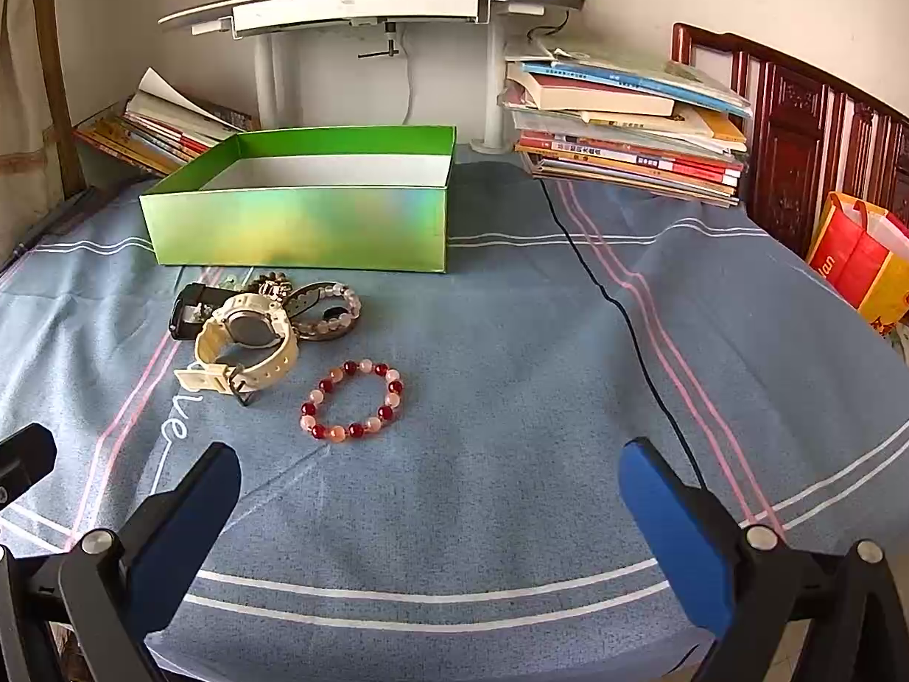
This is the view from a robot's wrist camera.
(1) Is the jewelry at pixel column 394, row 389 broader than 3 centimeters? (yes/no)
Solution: Yes
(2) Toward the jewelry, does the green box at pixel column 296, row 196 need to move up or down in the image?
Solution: Down
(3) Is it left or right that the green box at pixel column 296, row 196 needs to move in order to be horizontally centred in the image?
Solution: Right
